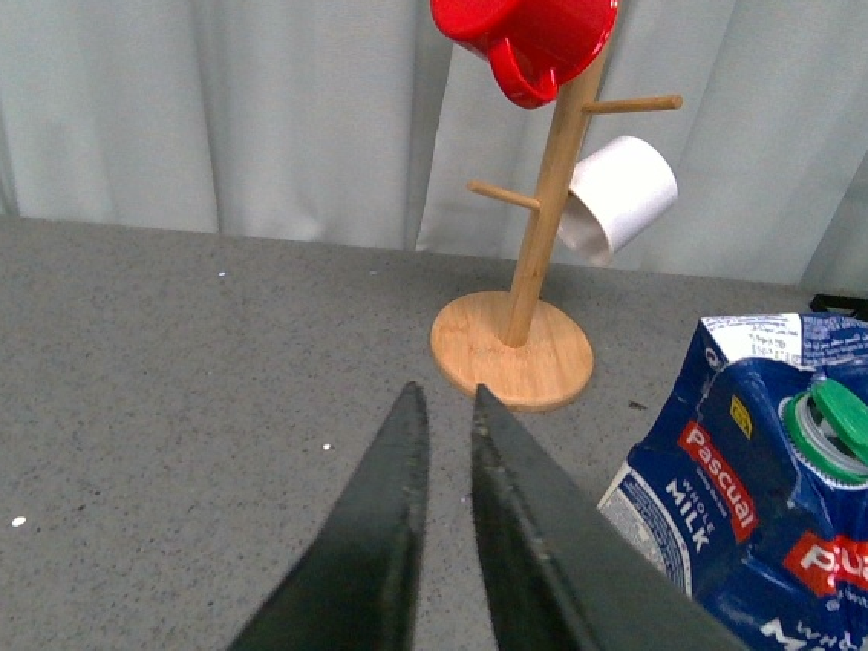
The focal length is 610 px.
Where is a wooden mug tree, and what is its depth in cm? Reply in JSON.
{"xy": [509, 340], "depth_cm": 48.7}
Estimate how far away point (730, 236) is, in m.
0.586
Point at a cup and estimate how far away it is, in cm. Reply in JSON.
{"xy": [623, 184], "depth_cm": 40.7}
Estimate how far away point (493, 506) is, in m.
0.083
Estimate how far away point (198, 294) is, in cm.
53.3
